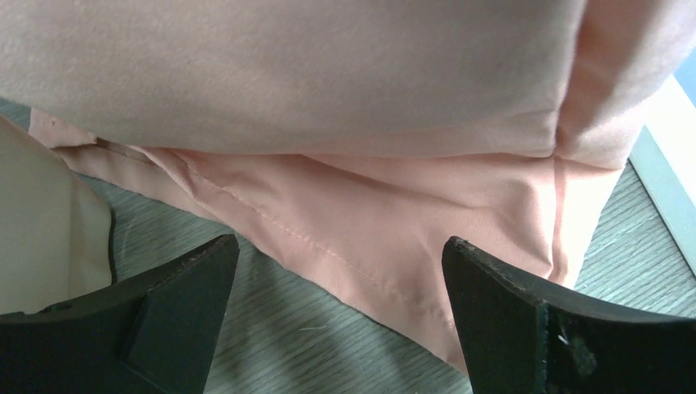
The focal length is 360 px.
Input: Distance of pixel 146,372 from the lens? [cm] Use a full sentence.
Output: The z-distance from the camera to pixel 146,372 is 8.3cm.
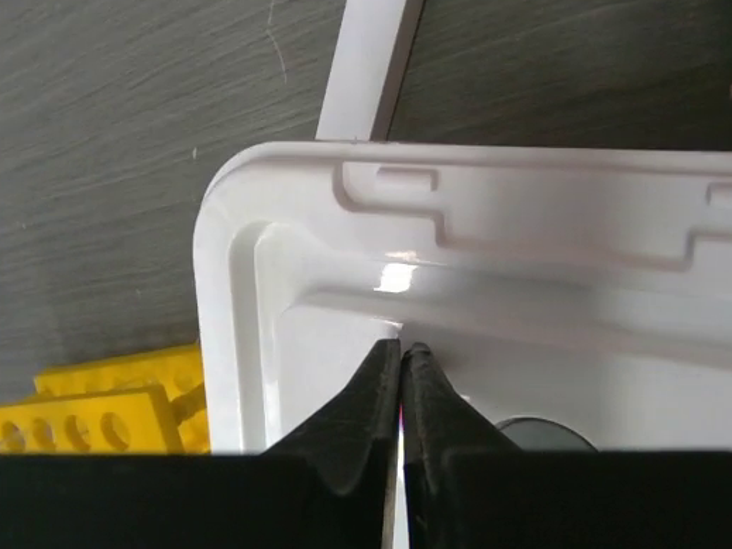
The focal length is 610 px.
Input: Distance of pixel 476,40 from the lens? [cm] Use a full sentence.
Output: The z-distance from the camera to pixel 476,40 is 27.4cm.
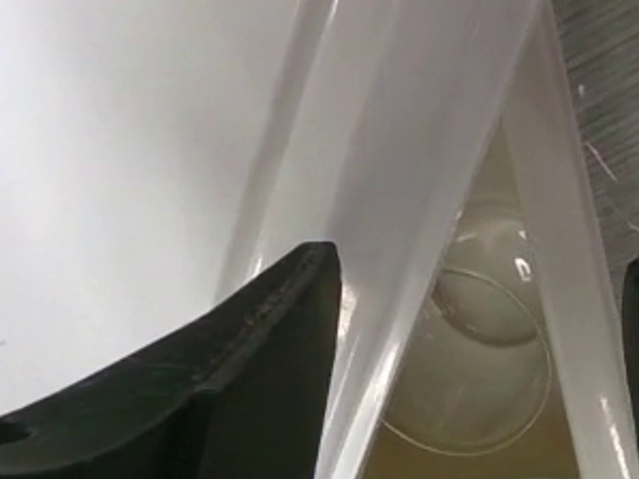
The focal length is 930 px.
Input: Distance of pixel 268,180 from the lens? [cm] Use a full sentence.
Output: The z-distance from the camera to pixel 268,180 is 16.5cm.
